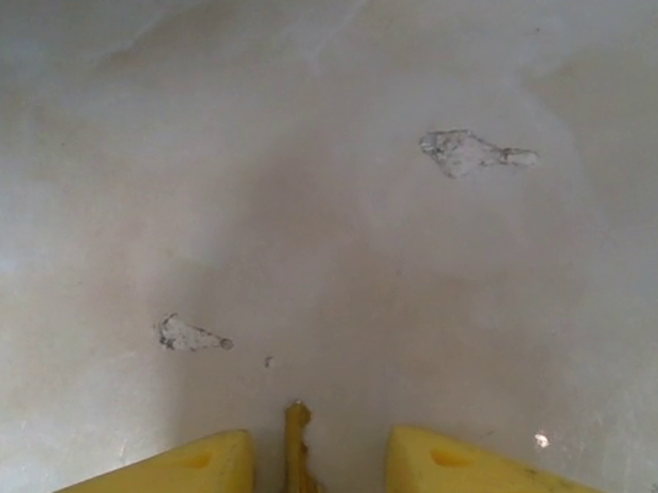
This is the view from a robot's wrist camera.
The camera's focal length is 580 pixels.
Estimate the distance that separates the spot at (644, 387) and the key at pixel (296, 470). Use meters. 0.056
Please report the distance between the lens and the key at pixel (296, 470). Use meters. 0.092
What's the camera depth reading for the marbled table at pixel (581, 295), in meters? 0.088
Could you estimate how far the spot at (285, 238) is from the camera, in meters? 0.089
Report the depth value at the spot at (581, 330). Use meters. 0.088
Report the depth value at the spot at (644, 387). Use meters. 0.088
Camera distance of the spot at (614, 218), in meters? 0.086
Work out how far the spot at (263, 384) is from the camera's viewpoint. Use meters. 0.092
